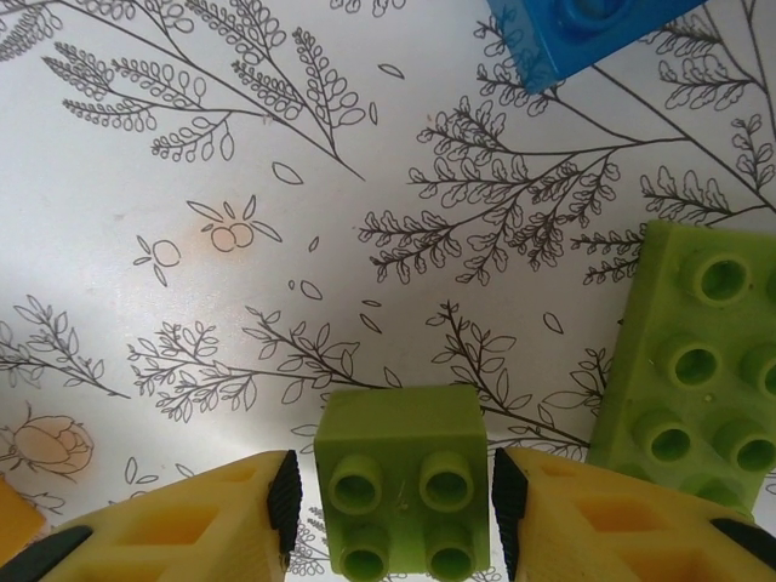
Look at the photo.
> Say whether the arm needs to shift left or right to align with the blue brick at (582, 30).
right
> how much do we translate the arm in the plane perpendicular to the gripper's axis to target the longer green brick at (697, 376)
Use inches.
right 2.1, up 0.9
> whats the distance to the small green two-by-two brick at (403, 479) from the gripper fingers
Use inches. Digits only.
0.3
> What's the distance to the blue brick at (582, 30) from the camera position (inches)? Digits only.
2.5
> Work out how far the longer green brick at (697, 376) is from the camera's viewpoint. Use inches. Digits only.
3.3
